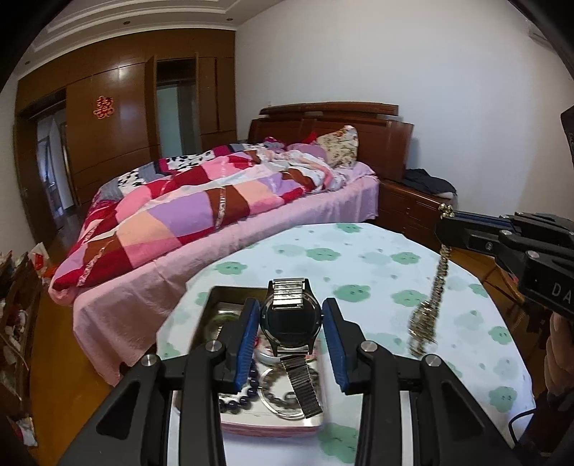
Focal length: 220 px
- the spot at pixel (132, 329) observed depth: 63.1 centimetres.
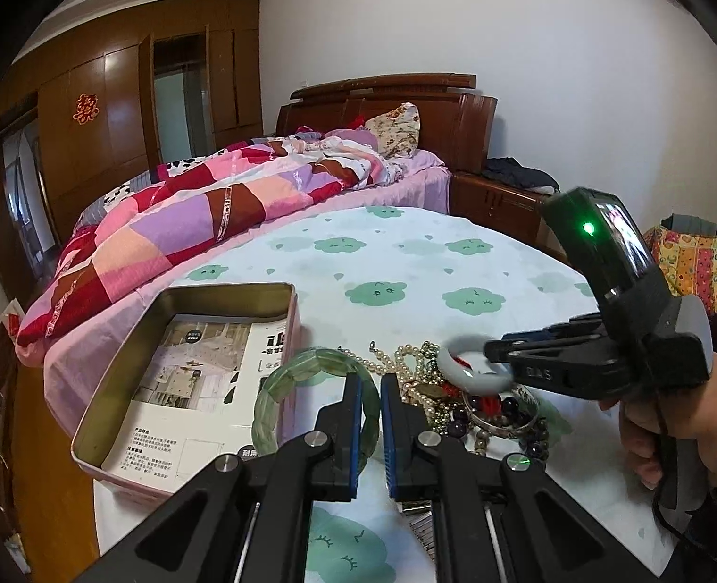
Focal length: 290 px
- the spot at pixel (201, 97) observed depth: 242.2 centimetres.
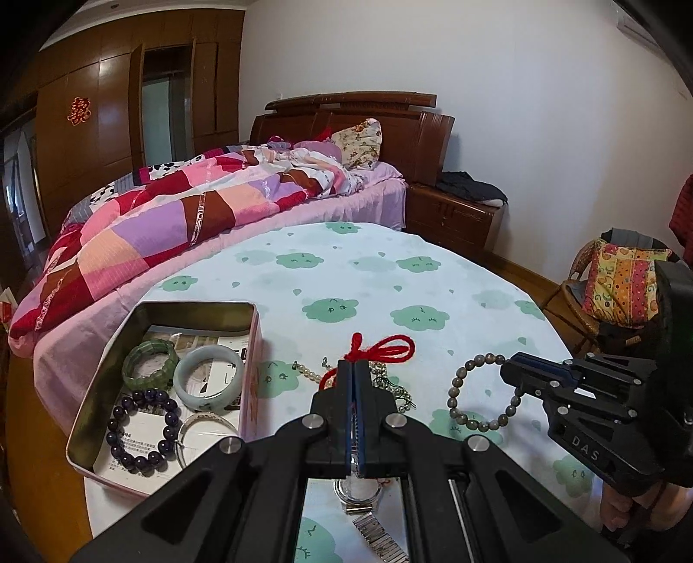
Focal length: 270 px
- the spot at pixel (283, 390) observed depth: 23.0 centimetres.
